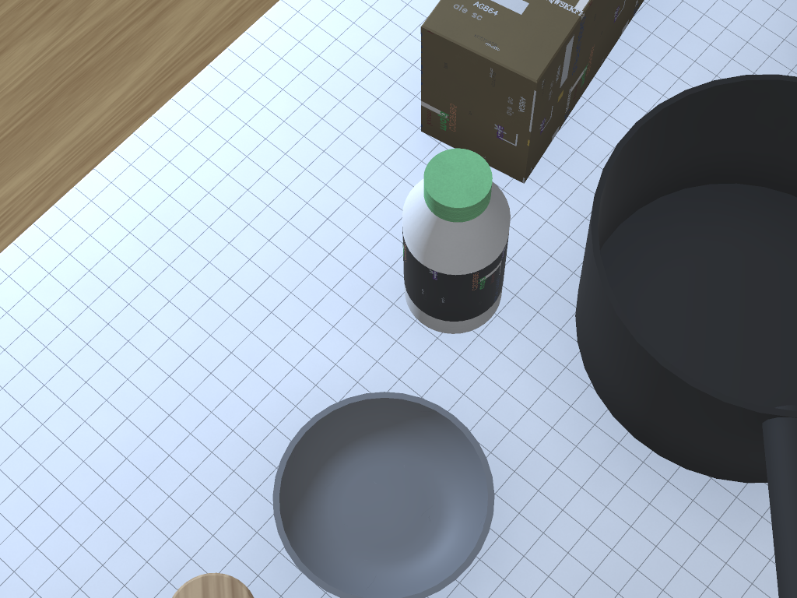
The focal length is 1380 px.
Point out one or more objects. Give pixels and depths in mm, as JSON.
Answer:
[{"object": "bowl", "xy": [383, 497], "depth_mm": 650}]

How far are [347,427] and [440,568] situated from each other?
81 millimetres

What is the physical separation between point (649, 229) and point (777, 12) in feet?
0.531

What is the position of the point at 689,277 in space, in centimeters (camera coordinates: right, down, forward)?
(14.7, -1.1, 69.7)

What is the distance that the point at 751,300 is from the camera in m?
0.691

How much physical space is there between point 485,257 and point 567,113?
14.9 cm

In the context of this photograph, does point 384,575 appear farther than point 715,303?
No

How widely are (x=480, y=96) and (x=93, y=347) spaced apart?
23.0 cm

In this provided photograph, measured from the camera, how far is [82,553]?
645 millimetres

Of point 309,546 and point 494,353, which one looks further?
point 494,353

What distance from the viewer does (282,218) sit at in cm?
72.0

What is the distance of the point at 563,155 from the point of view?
0.734 m

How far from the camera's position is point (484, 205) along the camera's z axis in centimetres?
60.3

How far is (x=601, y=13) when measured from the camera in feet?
2.272

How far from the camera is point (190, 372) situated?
0.684 m

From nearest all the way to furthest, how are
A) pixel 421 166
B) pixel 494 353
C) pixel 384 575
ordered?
pixel 384 575
pixel 494 353
pixel 421 166

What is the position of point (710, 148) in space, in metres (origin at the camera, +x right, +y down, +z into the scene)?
(0.155, -0.075, 0.688)

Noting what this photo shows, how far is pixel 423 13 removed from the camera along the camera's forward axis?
0.775 meters
